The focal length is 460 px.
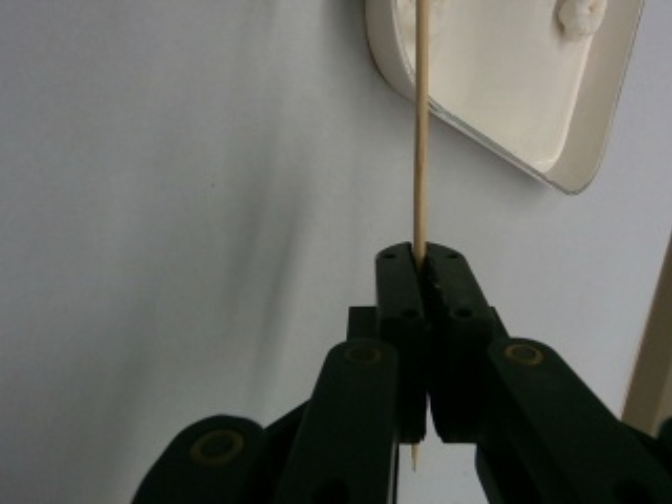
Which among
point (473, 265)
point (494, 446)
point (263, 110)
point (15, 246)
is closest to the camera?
point (494, 446)

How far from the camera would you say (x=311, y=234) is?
0.436 feet

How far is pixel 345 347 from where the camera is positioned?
0.235ft

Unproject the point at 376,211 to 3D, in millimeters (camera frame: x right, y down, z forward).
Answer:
(14, -13, 147)

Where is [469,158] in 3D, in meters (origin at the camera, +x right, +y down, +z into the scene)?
(0.052, -0.036, 0.172)

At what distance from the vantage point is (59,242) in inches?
3.74

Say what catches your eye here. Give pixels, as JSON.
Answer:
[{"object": "thin wooden stick", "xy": [421, 127]}]

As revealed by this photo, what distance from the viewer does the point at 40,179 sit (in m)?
0.091

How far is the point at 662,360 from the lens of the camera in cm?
99.0

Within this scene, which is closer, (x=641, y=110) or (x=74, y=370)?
(x=74, y=370)

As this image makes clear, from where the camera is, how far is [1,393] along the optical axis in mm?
94

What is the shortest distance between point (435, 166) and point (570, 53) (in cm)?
10.2

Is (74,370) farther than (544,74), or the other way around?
(544,74)

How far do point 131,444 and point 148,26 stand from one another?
9.3 centimetres

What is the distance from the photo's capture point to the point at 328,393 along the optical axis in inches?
2.43

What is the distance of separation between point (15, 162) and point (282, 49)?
0.207 ft

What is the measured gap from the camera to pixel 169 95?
0.102m

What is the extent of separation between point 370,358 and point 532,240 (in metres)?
0.174
